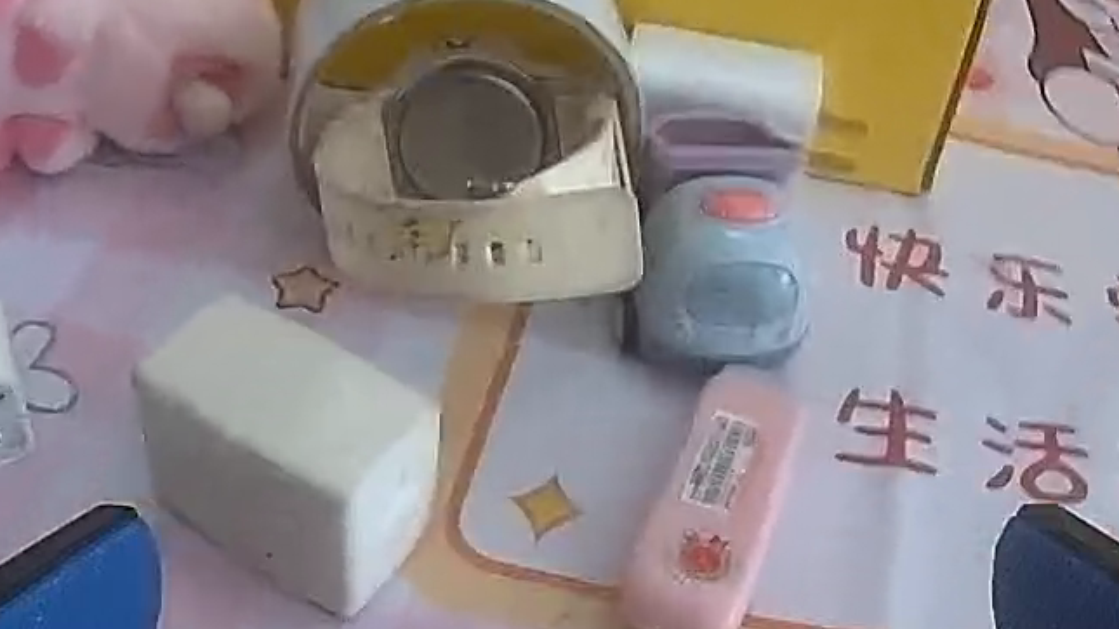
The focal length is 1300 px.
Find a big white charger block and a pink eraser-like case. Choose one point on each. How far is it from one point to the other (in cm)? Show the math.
Big white charger block: at (285, 452), depth ≈ 22.2 cm
Pink eraser-like case: at (715, 504), depth ≈ 25.1 cm
Gap across the image ≈ 8.0 cm
Depth gap = 25.1 − 22.2 = 2.9 cm
Distance = √(gap across the image² + depth gap²) = √(8.0² + 2.9²) = 8.5 cm
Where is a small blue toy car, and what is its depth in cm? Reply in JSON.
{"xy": [723, 261], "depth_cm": 28.4}
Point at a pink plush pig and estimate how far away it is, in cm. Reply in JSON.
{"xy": [77, 35], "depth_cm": 30.0}
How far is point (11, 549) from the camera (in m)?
0.243
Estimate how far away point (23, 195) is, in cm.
32.7
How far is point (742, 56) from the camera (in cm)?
33.1
